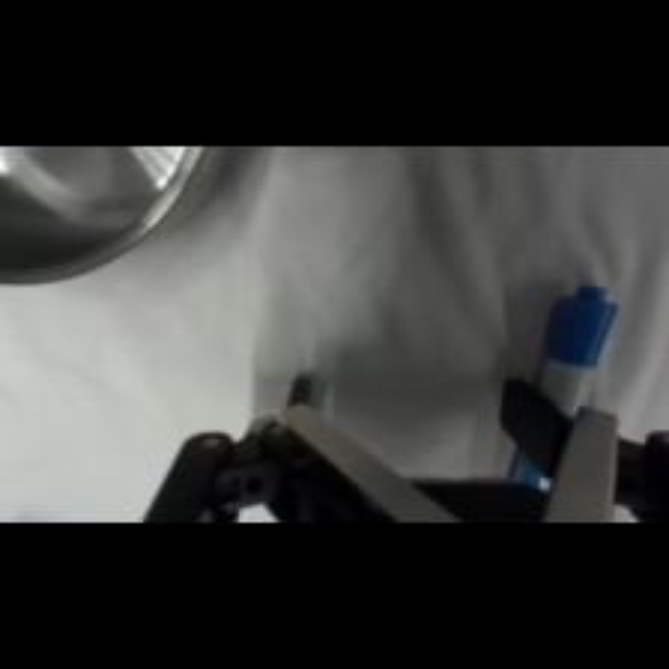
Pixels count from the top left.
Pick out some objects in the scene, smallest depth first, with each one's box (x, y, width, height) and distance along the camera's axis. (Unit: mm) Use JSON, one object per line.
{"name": "blue and white marker", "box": [511, 287, 107, 200], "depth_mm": 135}
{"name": "silver metal bowl", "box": [0, 146, 221, 138], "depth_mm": 143}

